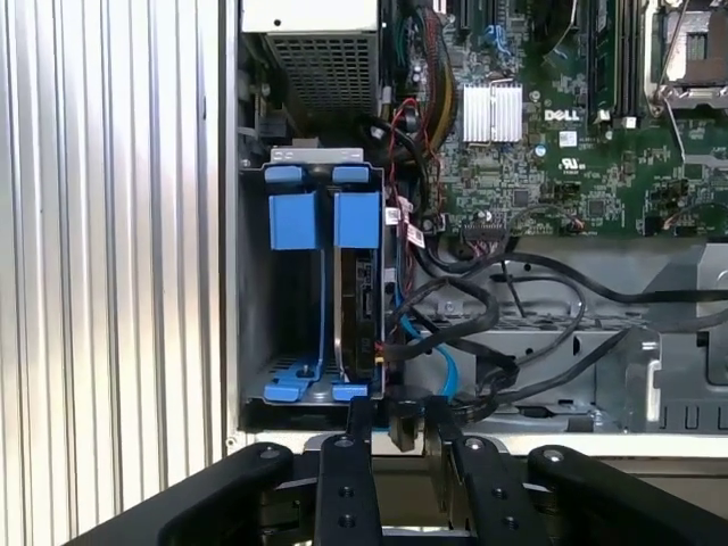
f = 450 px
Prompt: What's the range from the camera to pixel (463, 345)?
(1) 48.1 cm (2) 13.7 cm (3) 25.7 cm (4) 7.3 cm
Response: 3

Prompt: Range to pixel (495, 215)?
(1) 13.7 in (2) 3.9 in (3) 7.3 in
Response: 1

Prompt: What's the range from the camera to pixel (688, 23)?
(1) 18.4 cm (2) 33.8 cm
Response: 2

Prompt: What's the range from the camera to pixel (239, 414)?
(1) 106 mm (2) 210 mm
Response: 2

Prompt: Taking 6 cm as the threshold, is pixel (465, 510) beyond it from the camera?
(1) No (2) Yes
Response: 2

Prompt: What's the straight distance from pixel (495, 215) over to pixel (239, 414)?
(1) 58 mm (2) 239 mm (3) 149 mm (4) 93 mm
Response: 2

